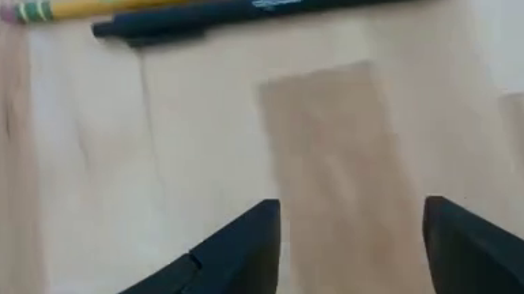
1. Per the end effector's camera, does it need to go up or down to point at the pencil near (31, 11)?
up
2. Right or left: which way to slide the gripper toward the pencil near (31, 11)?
left
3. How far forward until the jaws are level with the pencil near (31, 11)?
9.0 cm
